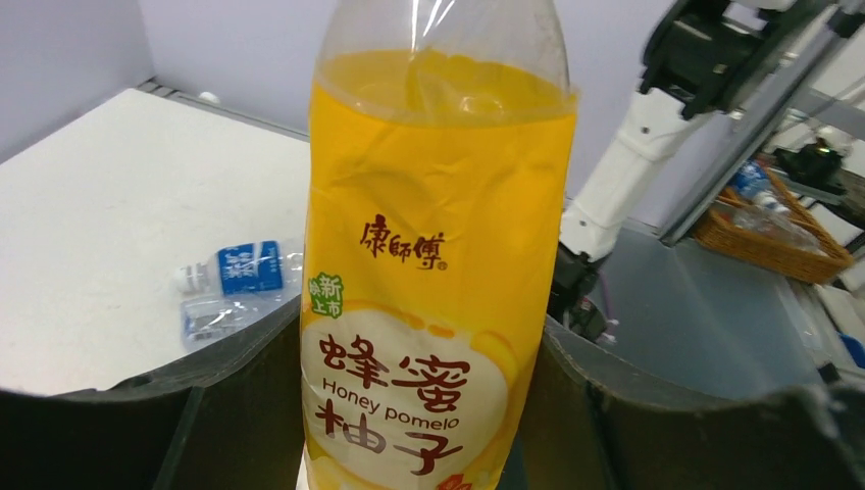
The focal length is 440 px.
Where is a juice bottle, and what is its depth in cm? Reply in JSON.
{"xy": [443, 109], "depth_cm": 7.4}
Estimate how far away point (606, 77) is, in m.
0.689
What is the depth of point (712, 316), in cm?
72.9
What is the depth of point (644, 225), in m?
0.850
